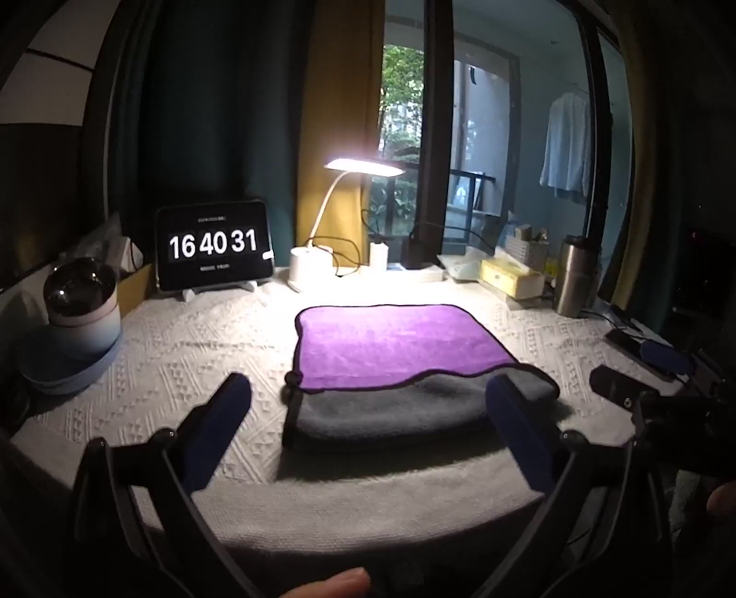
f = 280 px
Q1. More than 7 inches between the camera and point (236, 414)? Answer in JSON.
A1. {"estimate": false}

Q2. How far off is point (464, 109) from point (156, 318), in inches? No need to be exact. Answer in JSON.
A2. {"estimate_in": 128}

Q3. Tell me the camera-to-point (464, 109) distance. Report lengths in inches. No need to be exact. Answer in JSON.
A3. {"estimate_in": 96}

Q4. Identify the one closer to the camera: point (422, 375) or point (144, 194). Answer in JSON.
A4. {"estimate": "point (422, 375)"}

